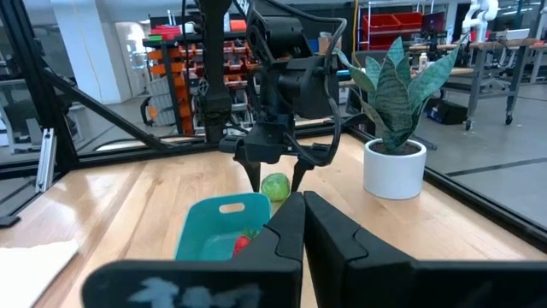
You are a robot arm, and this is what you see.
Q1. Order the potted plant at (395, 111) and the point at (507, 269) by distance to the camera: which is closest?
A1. the point at (507, 269)

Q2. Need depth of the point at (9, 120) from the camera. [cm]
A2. 254.3 cm

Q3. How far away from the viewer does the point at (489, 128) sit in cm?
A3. 312.7 cm

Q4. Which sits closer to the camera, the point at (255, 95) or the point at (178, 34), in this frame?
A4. the point at (255, 95)

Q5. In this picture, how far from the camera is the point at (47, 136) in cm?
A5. 61.1 cm

